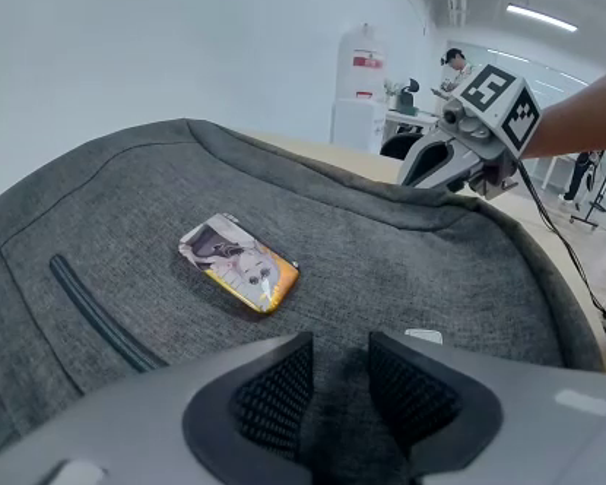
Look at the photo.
Depth comparison of pixel [361, 72] and pixel [314, 145]: the farther is pixel [361, 72].
The camera is separated from pixel [149, 140] by 0.196m.
Seen from the camera, pixel [343, 393] lies at a depth of 0.096m.
In this image, the depth of pixel [272, 107] is roughly 0.890m.
The distance separating pixel [154, 287] and pixel [272, 107] is roughly 0.995m.
The photo places pixel [154, 287] at a depth of 0.117m.
